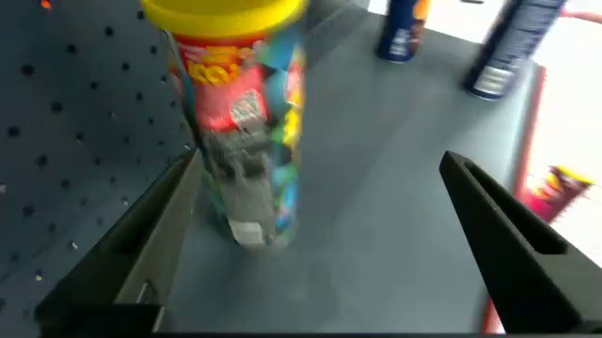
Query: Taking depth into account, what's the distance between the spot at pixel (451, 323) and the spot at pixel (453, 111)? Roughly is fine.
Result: about 266 mm
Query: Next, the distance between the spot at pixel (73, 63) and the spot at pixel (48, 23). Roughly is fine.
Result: about 24 mm
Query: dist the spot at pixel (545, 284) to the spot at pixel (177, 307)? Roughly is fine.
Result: about 243 mm
